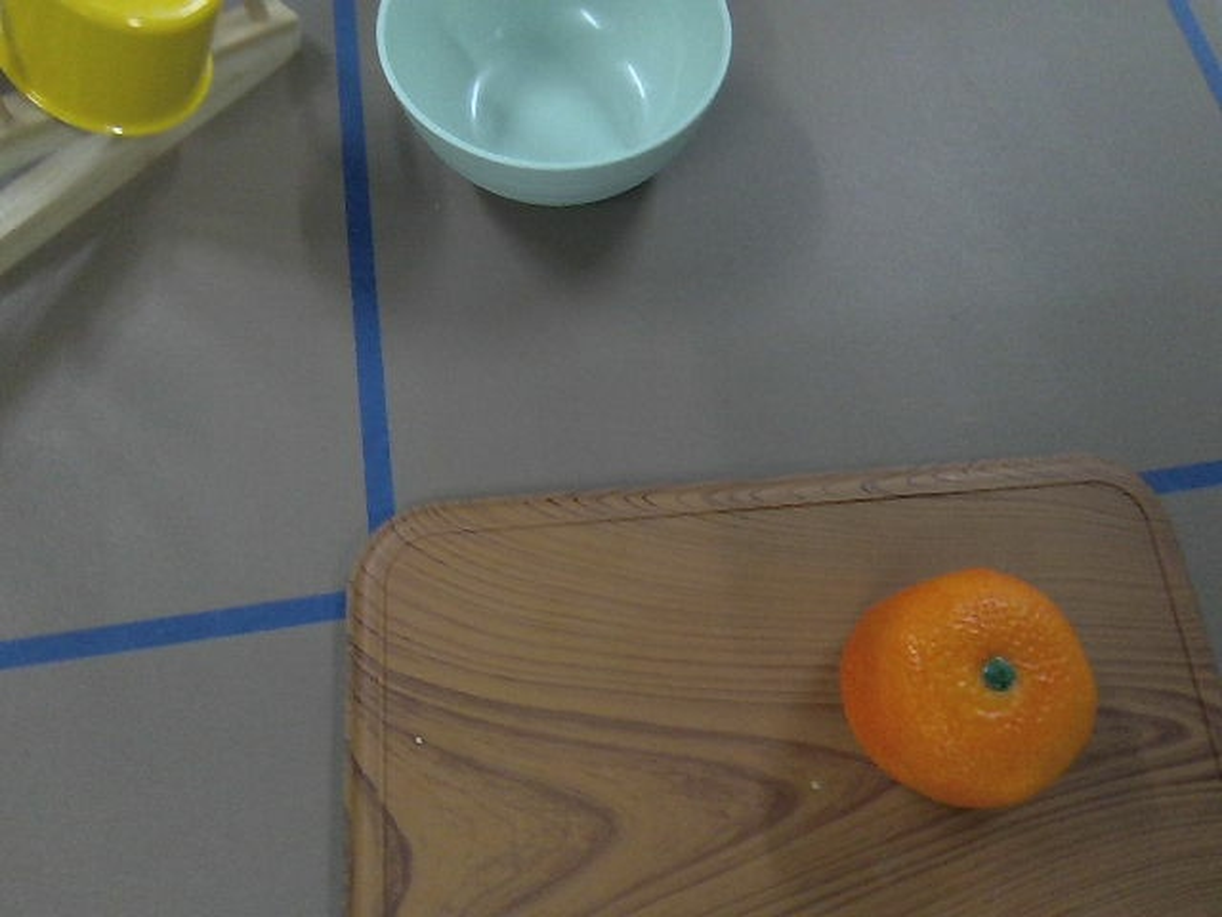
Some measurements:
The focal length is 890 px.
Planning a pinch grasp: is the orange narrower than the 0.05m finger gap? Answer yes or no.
No.
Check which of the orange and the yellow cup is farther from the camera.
yellow cup
